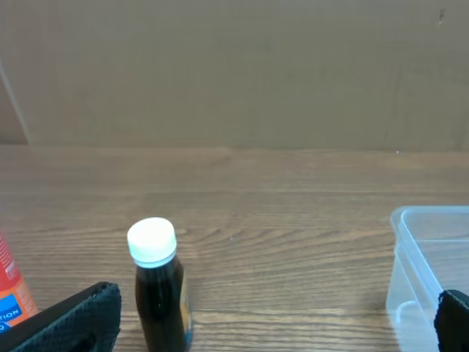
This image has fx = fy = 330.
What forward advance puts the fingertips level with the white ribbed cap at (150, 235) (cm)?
about 10.8 cm
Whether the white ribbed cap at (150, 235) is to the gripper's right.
no
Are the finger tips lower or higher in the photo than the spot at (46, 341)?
higher
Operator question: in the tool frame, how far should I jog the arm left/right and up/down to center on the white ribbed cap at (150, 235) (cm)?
left by 8.3 cm and down by 5.2 cm
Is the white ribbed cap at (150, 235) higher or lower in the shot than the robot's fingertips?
higher
